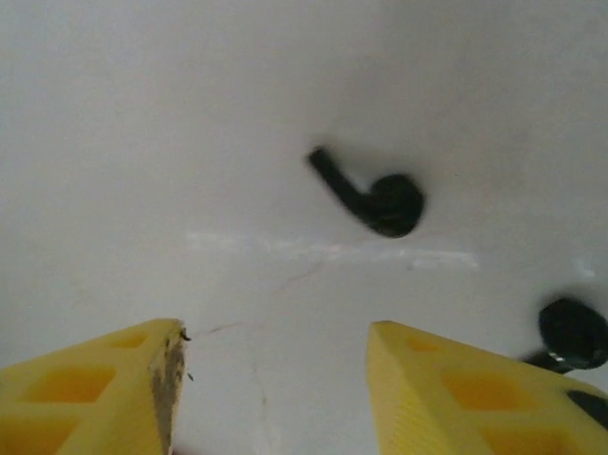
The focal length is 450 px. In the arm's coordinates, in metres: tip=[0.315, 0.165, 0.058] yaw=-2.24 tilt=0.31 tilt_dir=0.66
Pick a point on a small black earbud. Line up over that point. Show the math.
Small black earbud: at (390, 210)
Where the gripper would land: (320, 239)
Error right in the image ≈ 0.019 m
Error up in the image ≈ 0.015 m
Image right, in the arm's axes = (cos(yaw), sin(yaw)) = (cos(-2.24), sin(-2.24)) = (-0.620, -0.784)
Image up, in the arm's axes = (-sin(yaw), cos(yaw)) = (0.784, -0.620)
Move = error right × image right + error up × image up = 0.019 × (-0.620, -0.784) + 0.015 × (0.784, -0.620) = (0.000, -0.024) m
Goal = tip + move = (0.315, 0.165) + (0.000, -0.024) = (0.315, 0.141) m
Length of the move = √(0.000² + (-0.024)²) = 0.024 m
Lined up already (within 0.02 m)? 0.024 ≥ 0.02, so no
